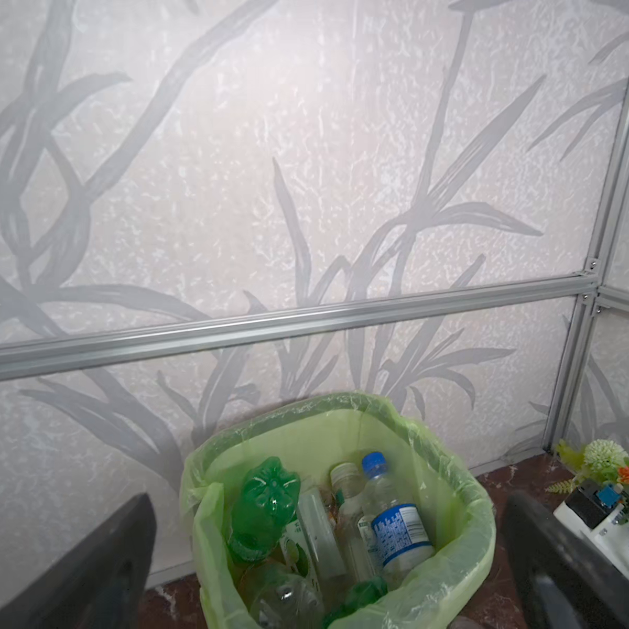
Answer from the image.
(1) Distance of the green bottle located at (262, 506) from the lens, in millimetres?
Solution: approximately 346 mm
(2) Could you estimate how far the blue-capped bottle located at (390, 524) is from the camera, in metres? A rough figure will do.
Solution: approximately 0.38 m
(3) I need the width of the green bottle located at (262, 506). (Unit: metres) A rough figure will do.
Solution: approximately 0.06 m
